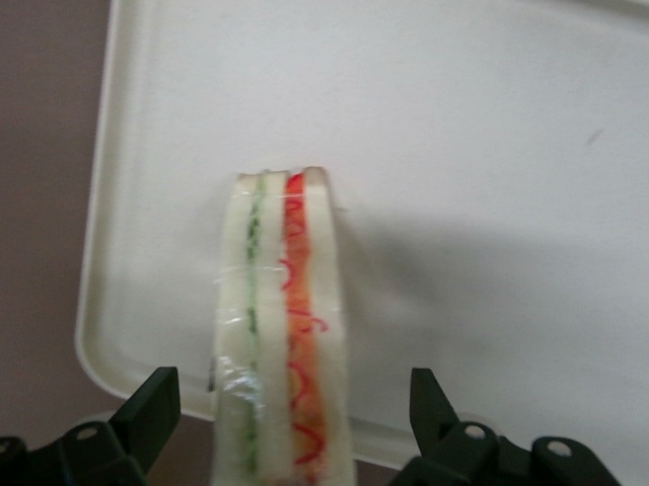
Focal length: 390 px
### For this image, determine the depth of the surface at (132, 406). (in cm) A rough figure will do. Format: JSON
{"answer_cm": 12}

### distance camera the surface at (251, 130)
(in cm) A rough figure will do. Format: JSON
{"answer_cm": 20}

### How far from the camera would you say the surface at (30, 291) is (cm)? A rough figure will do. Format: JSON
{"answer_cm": 23}

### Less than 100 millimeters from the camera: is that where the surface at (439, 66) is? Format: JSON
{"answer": false}

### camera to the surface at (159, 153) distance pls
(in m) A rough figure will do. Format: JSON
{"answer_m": 0.21}

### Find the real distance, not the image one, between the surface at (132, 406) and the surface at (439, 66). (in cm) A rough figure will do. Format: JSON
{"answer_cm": 19}

